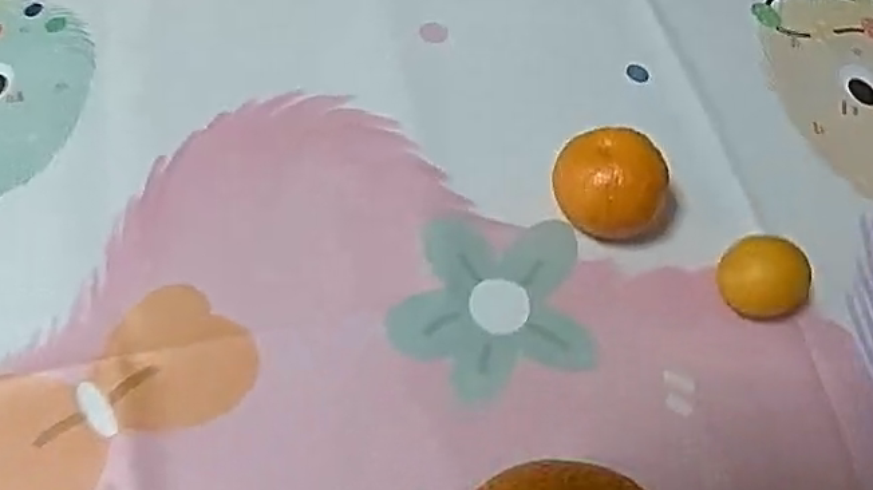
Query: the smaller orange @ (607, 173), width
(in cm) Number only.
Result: 4.1
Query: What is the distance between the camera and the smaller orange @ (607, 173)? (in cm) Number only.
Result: 28.0
